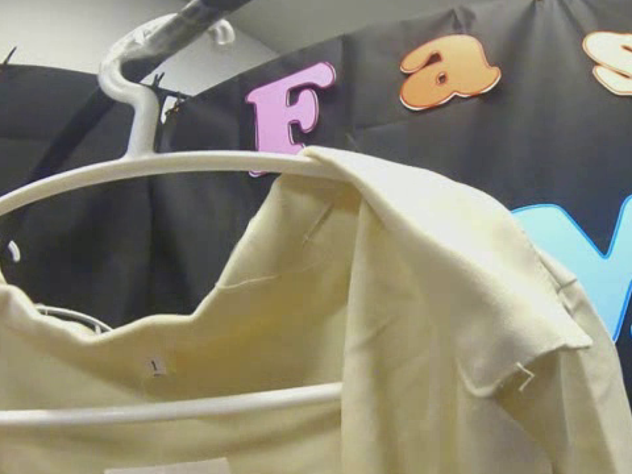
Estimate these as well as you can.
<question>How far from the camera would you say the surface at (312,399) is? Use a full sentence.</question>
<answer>Measured from the camera, the surface at (312,399) is 0.136 m away.</answer>
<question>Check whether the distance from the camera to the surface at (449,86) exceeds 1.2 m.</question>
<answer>no</answer>
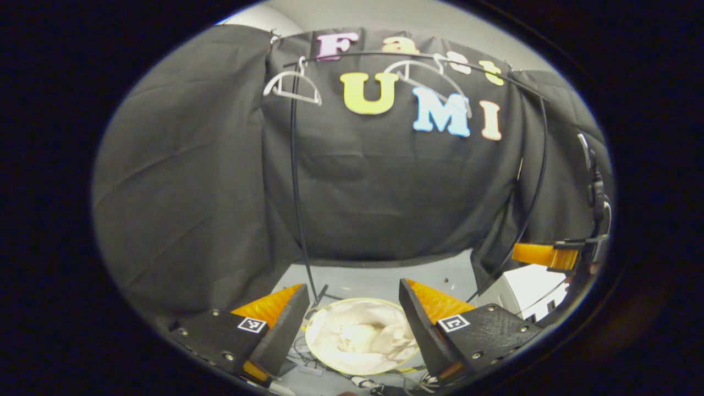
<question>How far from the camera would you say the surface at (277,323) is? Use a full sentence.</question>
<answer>Measured from the camera, the surface at (277,323) is 0.072 m away.</answer>
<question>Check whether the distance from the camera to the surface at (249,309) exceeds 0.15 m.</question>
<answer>no</answer>
